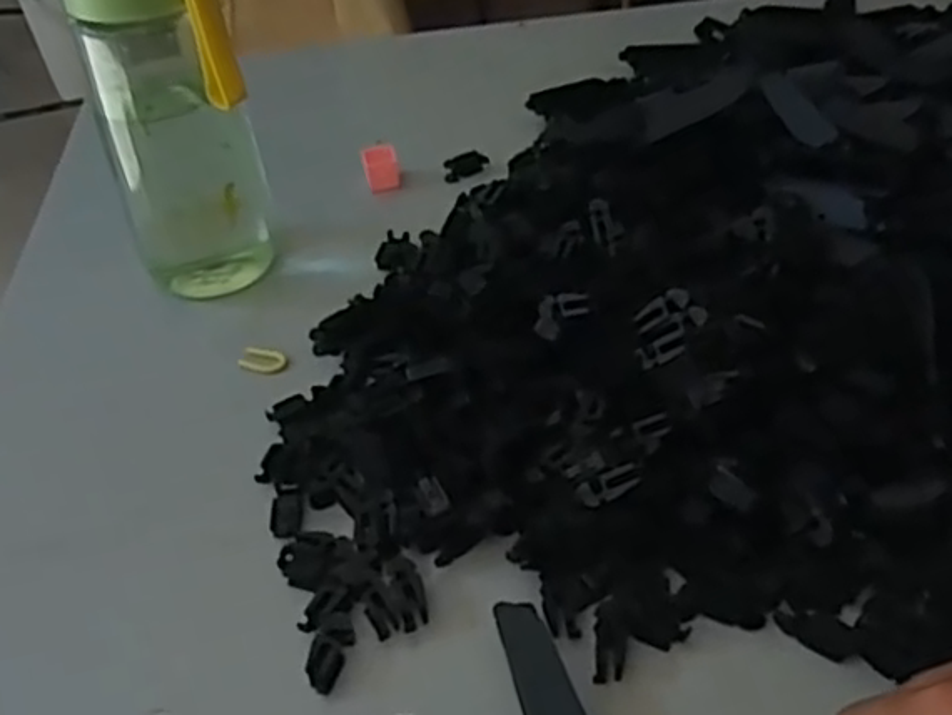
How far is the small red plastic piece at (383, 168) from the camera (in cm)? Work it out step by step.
Edges: (375, 144), (387, 191)
Physical size ≈ 3.0 cm
Apparent size = sqrt((387 - 375)^2 + (191 - 144)^2) = 49 px
Focal length ≈ 990 px
Distance = focal length * physical size / apparent size = 990 * 3.0 / 49 = 60.6 cm
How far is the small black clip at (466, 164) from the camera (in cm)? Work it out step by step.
Edges: (444, 176), (489, 158)
Physical size ≈ 3.0 cm
Apparent size = sqrt((489 - 444)^2 + (176 - 158)^2) = 48 px
Distance = focal length * physical size / apparent size = 990 * 3.0 / 48 = 61.9 cm
